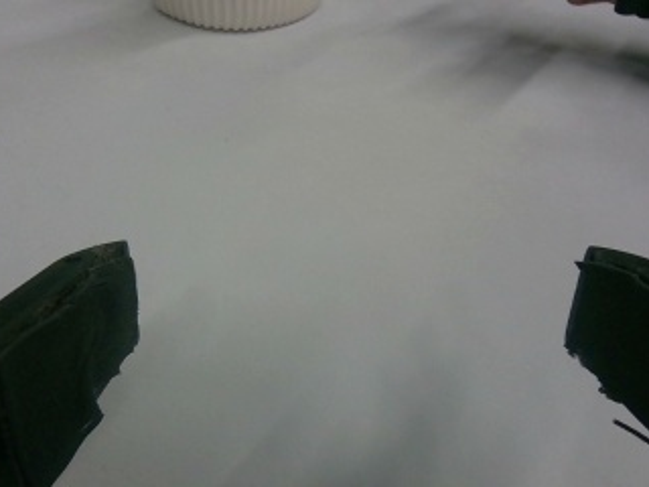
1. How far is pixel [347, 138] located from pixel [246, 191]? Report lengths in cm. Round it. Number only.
7
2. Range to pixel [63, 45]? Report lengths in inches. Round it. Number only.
11
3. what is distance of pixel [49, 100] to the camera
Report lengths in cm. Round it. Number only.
23
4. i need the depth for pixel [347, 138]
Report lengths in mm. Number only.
248
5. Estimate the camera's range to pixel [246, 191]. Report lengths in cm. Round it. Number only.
21
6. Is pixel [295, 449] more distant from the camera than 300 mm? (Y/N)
N
